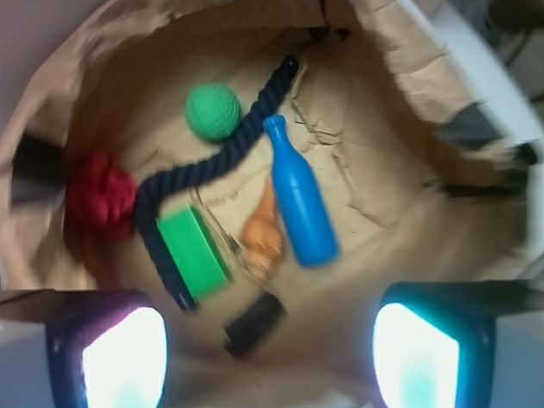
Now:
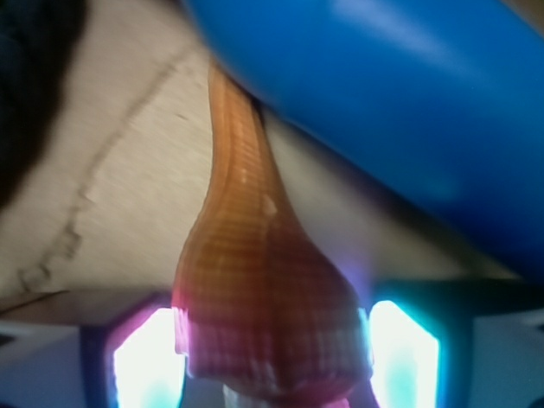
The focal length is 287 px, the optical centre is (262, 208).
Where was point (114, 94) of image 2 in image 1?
[261, 161]
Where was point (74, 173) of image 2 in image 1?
[243, 177]
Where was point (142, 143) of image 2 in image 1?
[264, 177]
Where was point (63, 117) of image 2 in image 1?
[245, 161]
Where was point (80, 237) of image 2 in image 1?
[238, 194]
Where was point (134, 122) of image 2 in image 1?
[264, 170]
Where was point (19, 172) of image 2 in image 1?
[228, 171]
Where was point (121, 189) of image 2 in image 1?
[254, 186]
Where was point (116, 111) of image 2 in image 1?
[260, 165]
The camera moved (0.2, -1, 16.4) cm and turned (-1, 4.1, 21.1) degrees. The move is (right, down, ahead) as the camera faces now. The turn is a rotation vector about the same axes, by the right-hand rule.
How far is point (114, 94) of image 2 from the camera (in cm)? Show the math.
Same point in image 1: (261, 161)
Lens distortion: small
With the camera's turn undone = (261, 161) rotated by (1, -4.1, -21.1) degrees = (223, 163)
Shift in x = 223 - 114 = 109 px
Pixels from centre = 223 - 262 = -39 px
Depth = (focal length × move right - pixels from centre × move ahead) / shift = (287 × 0.2 - (-39) × 16.4) / 109 = (57.4 - (-639.6)) / 109 = 697 / 109 = 6.4 cm
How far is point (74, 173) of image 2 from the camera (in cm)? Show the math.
Same point in image 1: (243, 177)
Lens distortion: too large to triangulate
Depth ≈ 6.1 cm
